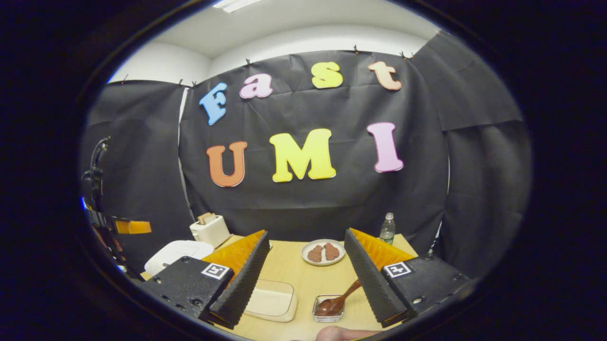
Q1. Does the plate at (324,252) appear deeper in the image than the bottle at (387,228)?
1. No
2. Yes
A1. 2

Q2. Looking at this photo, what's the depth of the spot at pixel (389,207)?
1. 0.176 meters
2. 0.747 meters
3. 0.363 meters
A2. 2

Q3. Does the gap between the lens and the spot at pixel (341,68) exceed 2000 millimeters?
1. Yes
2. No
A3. 2

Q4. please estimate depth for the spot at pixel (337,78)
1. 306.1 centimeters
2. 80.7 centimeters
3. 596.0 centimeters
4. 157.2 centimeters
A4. 2

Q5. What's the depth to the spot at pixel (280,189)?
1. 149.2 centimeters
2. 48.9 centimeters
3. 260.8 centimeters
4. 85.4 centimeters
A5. 4

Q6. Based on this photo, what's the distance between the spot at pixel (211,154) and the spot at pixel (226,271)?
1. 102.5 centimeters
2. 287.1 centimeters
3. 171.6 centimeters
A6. 1

